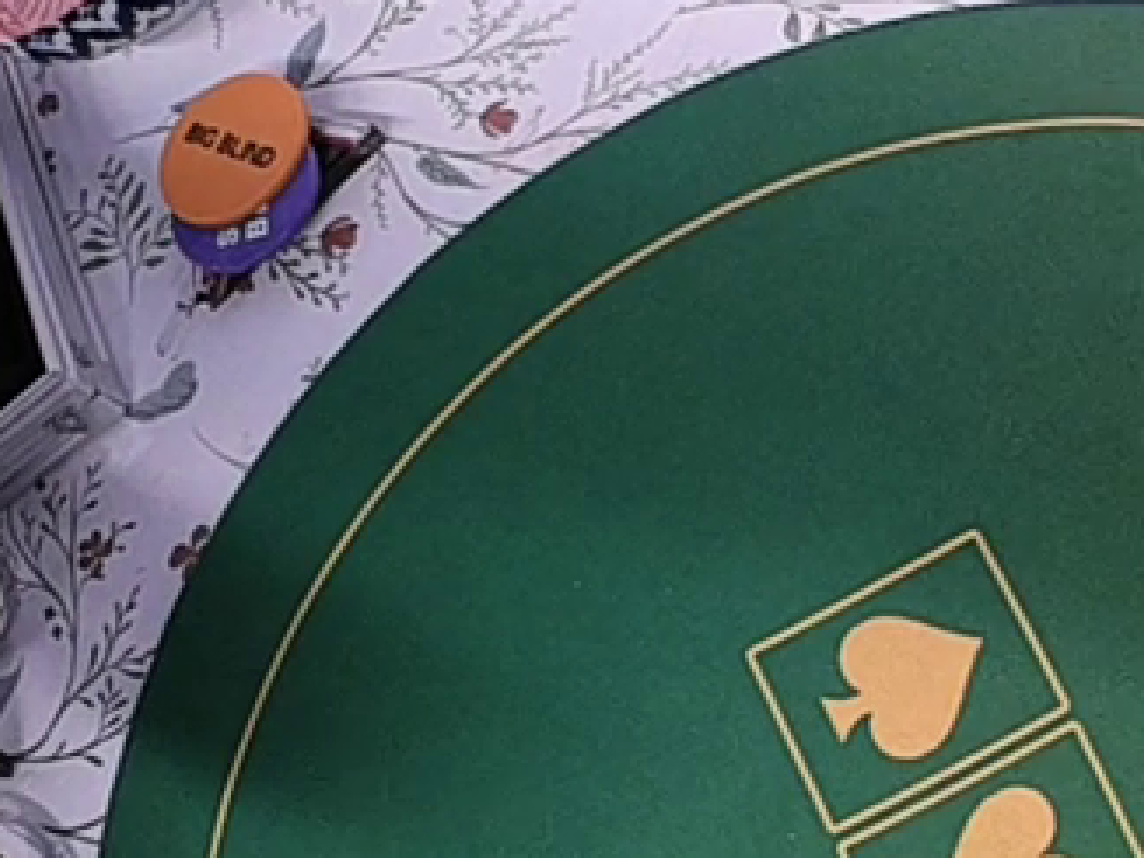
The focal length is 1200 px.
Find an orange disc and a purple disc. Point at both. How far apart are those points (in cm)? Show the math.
Orange disc: at (236, 152), depth ≈ 31.7 cm
Purple disc: at (229, 250), depth ≈ 31.4 cm
Difference across the image ≈ 2.8 cm
Depth difference = 31.7 − 31.4 = 0.3 cm
Distance = √(difference across the image² + depth difference²) = √(2.8² + 0.3²) = 2.8 cm
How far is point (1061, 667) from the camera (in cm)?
21.9
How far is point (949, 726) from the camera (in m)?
0.225
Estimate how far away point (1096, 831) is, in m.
0.207
